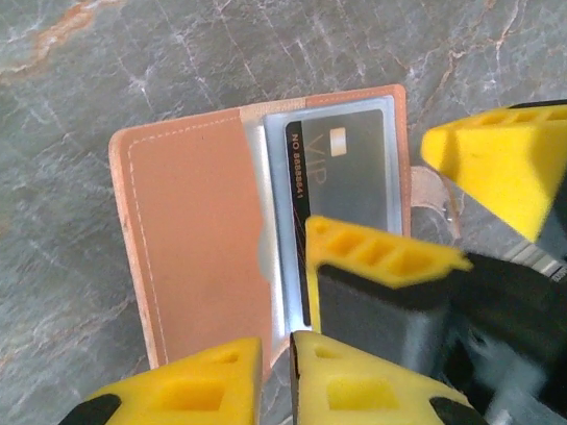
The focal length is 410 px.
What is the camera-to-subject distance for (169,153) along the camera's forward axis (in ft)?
0.449

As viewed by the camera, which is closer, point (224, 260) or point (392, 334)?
point (392, 334)

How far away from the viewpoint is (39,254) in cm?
12.1

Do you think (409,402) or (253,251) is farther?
(253,251)

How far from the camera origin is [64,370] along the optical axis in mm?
131

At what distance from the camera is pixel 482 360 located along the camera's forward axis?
91mm

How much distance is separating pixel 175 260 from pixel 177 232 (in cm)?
1.0

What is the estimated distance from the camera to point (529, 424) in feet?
0.319

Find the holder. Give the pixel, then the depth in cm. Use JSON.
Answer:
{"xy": [193, 233], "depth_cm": 14.6}

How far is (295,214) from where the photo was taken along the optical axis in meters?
0.166

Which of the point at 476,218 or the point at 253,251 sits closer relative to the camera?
the point at 253,251

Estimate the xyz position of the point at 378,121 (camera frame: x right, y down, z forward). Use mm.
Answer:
(44, -42, 189)

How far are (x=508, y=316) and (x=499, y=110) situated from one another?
0.407ft

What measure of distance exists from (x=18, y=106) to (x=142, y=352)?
0.296 ft

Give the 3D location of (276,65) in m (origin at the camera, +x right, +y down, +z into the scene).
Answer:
(-0.003, -0.058, 0.158)

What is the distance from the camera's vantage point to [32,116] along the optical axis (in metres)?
0.114

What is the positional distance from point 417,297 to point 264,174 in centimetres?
8.3

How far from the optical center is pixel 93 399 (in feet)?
0.209
